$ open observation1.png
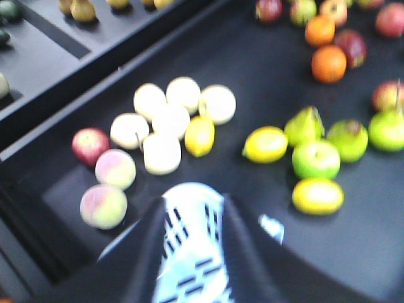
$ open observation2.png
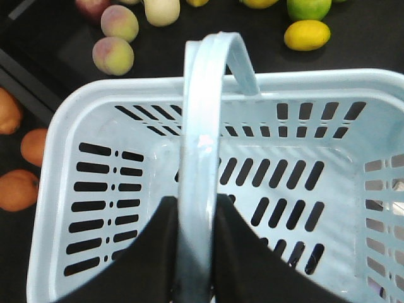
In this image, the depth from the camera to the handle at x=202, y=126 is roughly 4.4 in.
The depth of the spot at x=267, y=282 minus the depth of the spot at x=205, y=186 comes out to -1.6 in.
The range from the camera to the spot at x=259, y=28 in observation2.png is 25.2 in.
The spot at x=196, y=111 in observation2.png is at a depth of 4.5 in.
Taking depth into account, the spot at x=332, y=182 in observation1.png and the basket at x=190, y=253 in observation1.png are 11.6 in apart.
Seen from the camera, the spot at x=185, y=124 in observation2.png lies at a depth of 4.5 in.
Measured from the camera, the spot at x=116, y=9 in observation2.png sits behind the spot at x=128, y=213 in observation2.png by 12.3 in.
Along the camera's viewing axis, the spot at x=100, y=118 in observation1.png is 29.3 in out.
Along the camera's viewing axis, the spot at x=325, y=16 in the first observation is 33.0 in out.
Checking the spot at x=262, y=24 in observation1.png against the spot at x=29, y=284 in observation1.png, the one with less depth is the spot at x=29, y=284 in observation1.png.
